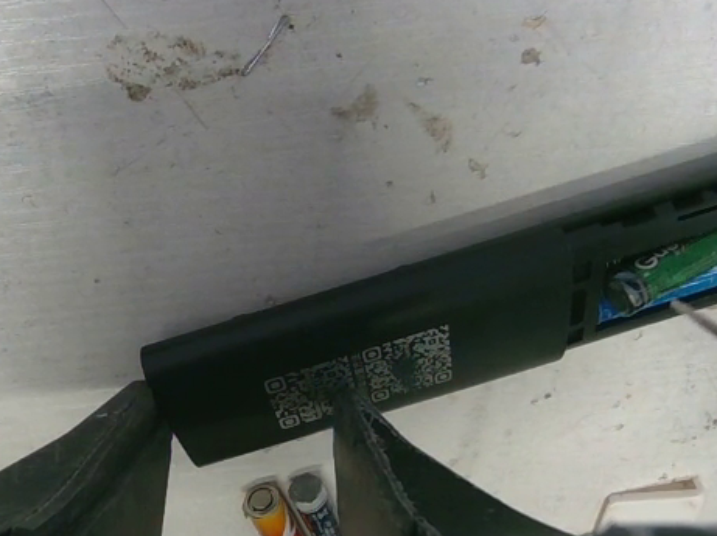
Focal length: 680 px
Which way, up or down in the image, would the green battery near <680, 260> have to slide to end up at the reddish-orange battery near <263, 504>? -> down
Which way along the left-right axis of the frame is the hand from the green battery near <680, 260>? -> left
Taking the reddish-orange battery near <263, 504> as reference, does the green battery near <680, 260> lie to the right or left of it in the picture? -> right
